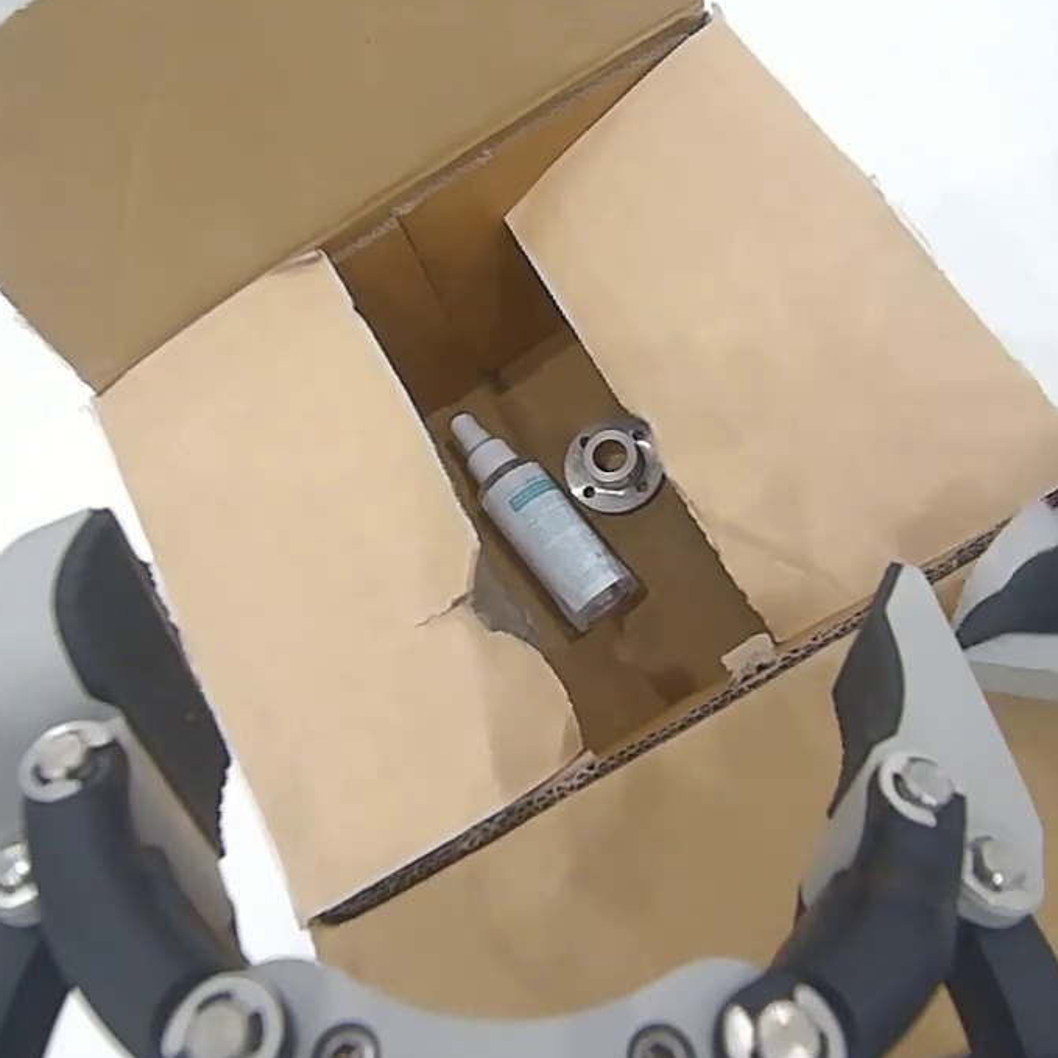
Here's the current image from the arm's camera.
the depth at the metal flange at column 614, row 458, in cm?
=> The depth is 39.9 cm.
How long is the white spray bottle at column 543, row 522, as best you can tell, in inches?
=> around 5.4 in
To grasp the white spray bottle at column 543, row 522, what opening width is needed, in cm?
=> It measures about 3.8 cm.
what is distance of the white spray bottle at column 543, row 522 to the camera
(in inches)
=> Looks like 14.6 in.
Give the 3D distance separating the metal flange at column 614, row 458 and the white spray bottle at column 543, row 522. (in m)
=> 0.059 m
